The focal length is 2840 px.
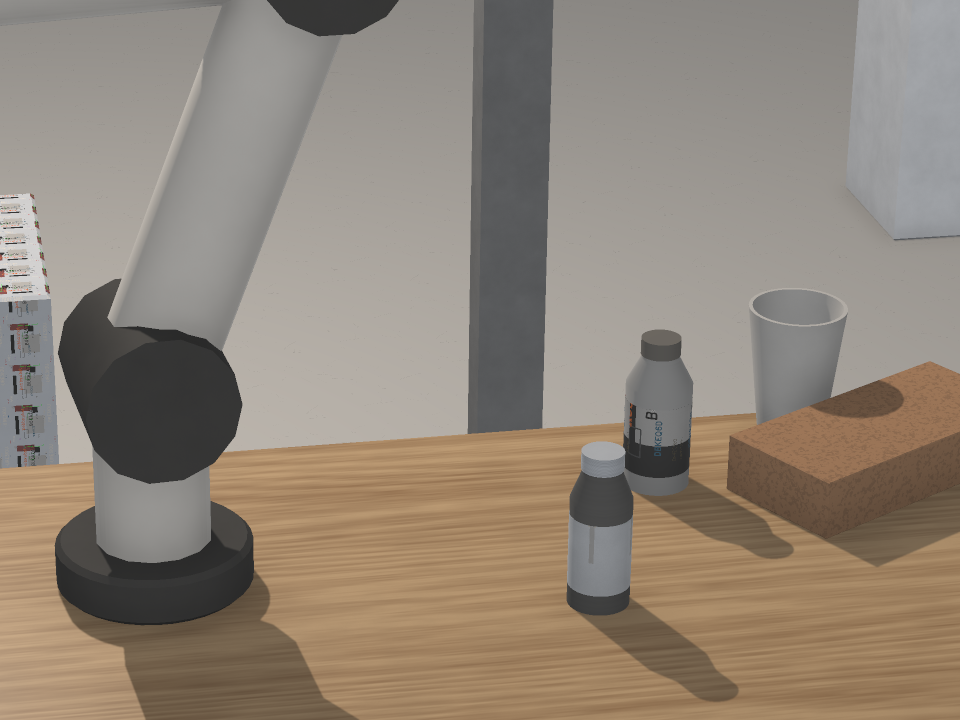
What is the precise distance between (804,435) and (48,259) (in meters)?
2.67

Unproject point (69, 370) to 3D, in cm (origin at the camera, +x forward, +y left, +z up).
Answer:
(193.7, 28.0, -0.7)

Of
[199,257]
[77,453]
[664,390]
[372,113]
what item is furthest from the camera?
[372,113]

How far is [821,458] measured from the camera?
2.09m

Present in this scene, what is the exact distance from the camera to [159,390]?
6.180 feet

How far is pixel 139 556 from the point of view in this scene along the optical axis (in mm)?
1953

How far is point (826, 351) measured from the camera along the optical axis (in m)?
2.20

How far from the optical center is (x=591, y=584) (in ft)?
6.42

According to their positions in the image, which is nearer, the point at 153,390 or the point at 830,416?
the point at 153,390

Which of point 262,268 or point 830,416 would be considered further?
point 262,268

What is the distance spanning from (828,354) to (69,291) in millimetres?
2471

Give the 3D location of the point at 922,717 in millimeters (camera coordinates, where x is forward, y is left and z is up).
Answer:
(1849, -288, -233)

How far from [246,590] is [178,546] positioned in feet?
0.20

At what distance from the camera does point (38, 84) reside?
17.787ft

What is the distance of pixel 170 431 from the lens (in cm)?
189.8

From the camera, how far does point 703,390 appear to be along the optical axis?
4.18 meters

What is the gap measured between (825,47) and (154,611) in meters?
3.96

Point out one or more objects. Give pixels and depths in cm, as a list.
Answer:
- box [854, 452]: 210.4 cm
- bottle [658, 417]: 211.0 cm
